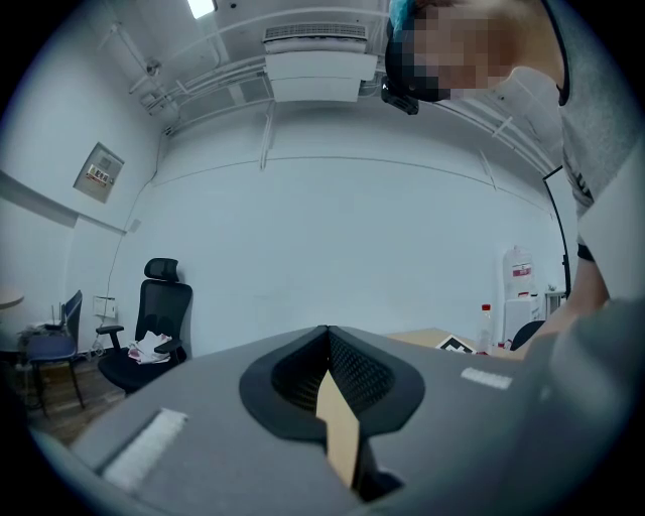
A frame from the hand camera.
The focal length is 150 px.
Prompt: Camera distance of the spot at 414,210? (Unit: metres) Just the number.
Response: 1.040

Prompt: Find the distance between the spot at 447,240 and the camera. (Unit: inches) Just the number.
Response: 39.1

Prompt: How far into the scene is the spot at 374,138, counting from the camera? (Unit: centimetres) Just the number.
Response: 120.1

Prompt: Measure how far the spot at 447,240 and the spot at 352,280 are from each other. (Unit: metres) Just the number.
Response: 0.832

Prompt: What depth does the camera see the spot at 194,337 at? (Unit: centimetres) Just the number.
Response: 85.5

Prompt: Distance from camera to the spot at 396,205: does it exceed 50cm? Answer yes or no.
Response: yes

